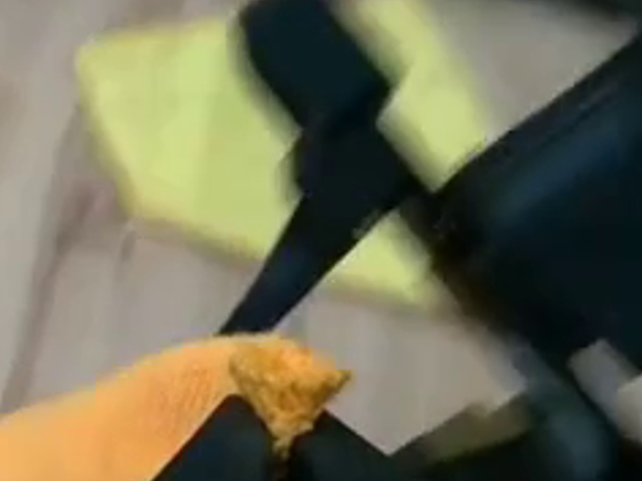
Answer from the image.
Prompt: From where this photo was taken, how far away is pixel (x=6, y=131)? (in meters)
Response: 0.595 m

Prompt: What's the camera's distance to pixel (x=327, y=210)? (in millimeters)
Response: 227 mm

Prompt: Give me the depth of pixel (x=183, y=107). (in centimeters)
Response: 64.1 cm

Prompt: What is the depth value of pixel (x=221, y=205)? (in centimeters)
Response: 61.0 cm

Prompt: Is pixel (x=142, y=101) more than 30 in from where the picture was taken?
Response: no

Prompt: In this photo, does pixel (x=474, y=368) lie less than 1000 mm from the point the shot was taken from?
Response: yes

